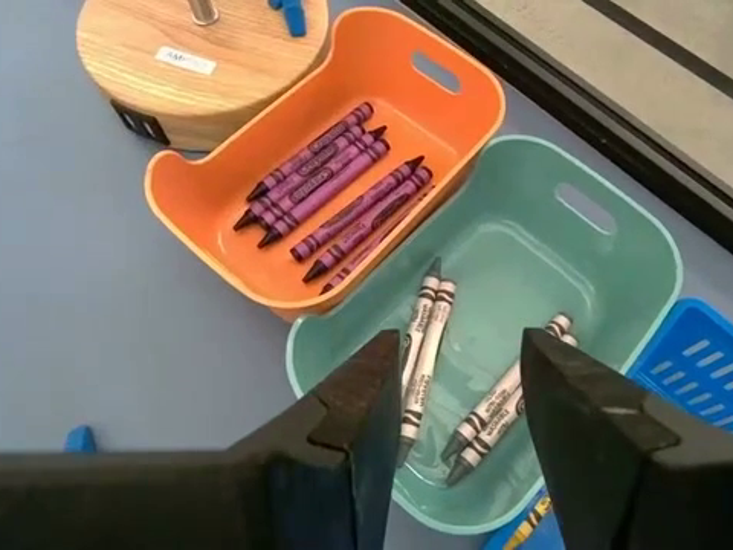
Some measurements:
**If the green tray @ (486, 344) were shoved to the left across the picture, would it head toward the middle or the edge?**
the middle

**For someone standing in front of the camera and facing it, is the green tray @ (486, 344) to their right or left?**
left

